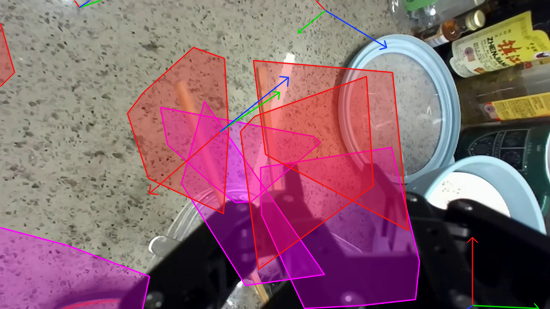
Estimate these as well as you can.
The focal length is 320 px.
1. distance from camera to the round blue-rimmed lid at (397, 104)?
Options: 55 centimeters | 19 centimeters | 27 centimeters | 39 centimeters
39 centimeters
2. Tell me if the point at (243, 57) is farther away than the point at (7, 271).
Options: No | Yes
Yes
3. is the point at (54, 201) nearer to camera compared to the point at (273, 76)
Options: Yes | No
Yes
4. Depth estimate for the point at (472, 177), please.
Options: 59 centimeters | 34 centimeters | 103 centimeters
34 centimeters
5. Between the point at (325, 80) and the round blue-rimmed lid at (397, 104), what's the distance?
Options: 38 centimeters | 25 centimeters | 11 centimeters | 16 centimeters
11 centimeters
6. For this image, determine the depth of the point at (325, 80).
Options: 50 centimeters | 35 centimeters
35 centimeters
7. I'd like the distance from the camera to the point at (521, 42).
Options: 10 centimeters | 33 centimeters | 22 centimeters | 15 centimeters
33 centimeters
